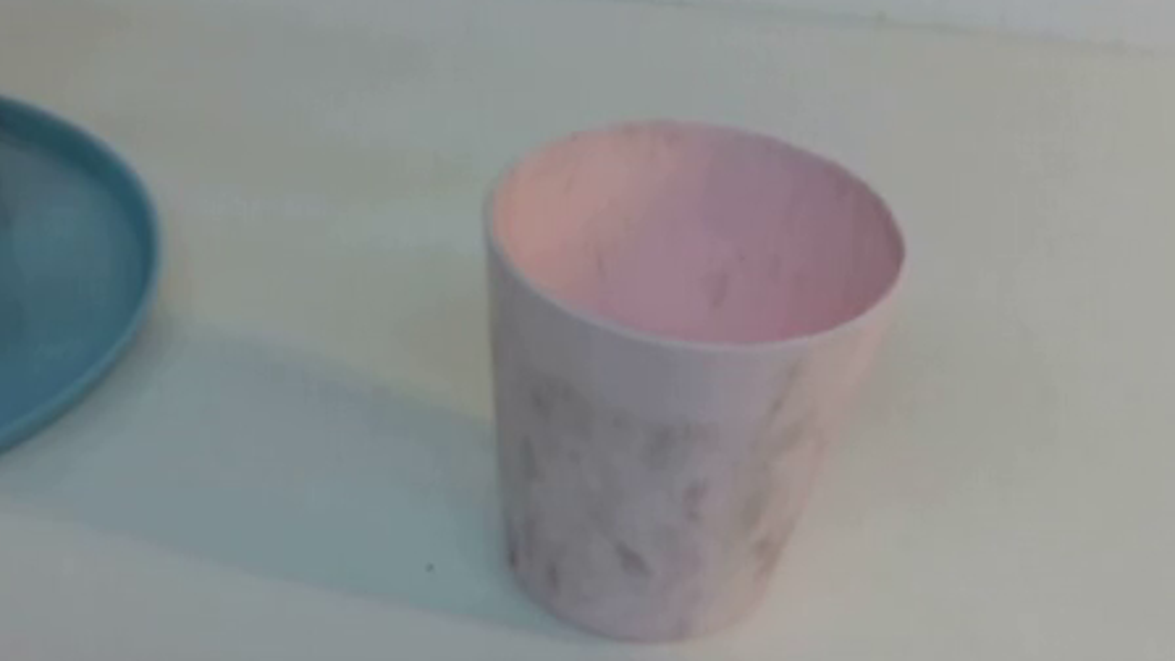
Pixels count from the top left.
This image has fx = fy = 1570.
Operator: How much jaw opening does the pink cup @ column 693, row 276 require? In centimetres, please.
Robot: 6.8 centimetres
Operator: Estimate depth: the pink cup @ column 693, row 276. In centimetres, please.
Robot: 33.8 centimetres
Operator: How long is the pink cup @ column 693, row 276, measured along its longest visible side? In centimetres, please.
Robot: 10.6 centimetres
